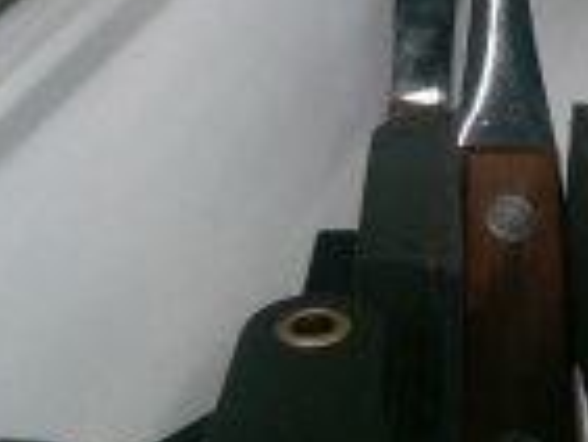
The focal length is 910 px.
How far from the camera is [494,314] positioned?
0.085 metres

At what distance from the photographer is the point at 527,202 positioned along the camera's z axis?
0.091 meters

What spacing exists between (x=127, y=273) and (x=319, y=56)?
6.3 centimetres

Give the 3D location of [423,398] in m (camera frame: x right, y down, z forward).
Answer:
(0.010, 0.013, 0.070)

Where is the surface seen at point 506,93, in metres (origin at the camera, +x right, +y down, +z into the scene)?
(0.025, -0.015, 0.102)

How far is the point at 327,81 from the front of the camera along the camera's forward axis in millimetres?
196

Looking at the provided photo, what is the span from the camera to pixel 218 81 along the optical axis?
19.9 cm

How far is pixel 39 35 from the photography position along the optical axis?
8.28 inches

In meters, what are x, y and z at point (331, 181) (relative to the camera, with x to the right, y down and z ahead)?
(0.008, -0.008, 0.183)

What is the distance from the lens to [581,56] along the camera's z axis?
0.193m

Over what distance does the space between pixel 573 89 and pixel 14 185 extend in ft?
0.385

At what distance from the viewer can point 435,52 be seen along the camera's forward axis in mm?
191

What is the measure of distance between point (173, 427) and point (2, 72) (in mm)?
91

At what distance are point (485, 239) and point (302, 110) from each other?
0.108 metres

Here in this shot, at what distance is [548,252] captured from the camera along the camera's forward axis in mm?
85

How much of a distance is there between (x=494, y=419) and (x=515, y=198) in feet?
0.074

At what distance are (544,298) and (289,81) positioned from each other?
12.2cm

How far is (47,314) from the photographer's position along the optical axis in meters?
0.175
